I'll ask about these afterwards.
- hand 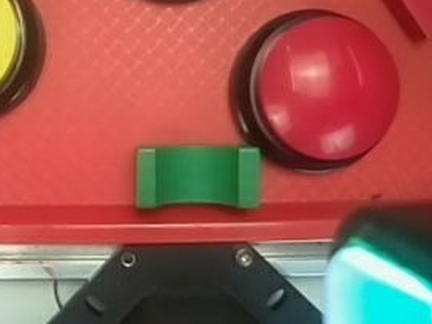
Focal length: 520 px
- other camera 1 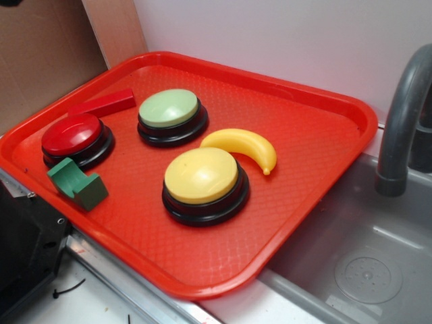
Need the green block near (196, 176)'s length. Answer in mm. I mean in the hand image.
61 millimeters
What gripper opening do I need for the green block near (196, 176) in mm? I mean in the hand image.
31 millimeters
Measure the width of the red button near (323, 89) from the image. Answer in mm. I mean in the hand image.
74 millimeters
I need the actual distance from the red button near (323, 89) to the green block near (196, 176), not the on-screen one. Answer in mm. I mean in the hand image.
78 millimeters
